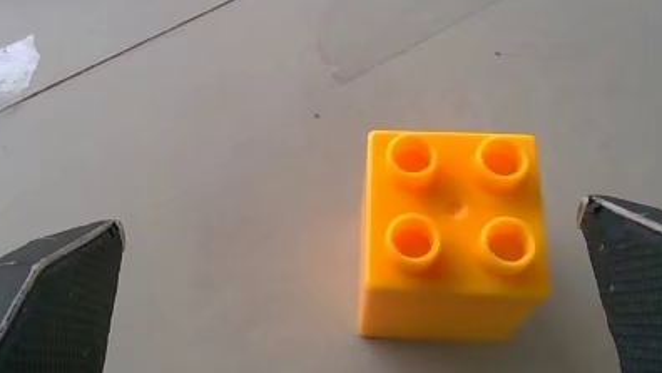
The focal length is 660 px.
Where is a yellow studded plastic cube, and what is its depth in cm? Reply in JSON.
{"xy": [453, 233], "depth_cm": 11.1}
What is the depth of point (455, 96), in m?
0.16
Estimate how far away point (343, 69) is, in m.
0.17
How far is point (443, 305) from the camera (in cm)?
11.3
